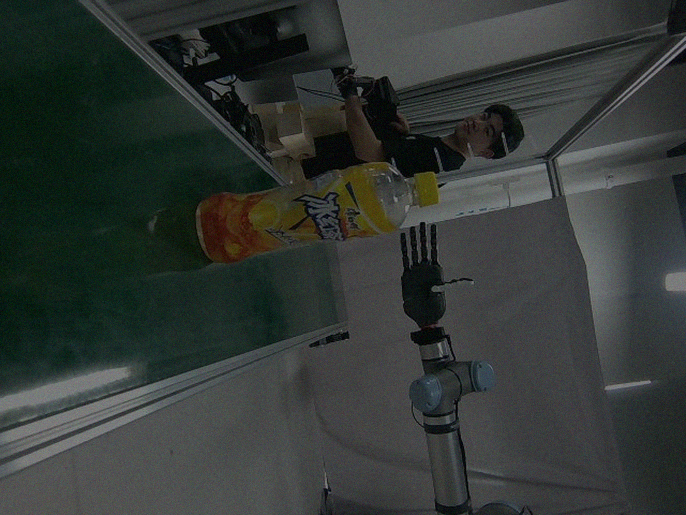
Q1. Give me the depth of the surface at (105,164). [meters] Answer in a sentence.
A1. That's 0.31 metres.

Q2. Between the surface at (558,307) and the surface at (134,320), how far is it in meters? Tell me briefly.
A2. Around 1.51 metres, point to point.

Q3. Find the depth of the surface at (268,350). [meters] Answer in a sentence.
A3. It's about 0.61 metres away.

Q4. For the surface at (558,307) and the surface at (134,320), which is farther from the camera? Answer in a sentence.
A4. The surface at (558,307) is farther.

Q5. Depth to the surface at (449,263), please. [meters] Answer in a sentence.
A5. The depth is 1.66 metres.

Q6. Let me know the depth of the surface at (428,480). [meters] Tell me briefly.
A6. Roughly 1.56 metres.

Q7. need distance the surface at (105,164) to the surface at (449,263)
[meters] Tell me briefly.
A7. 1.44 metres

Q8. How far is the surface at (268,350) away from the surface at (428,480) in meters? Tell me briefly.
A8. About 1.18 metres apart.

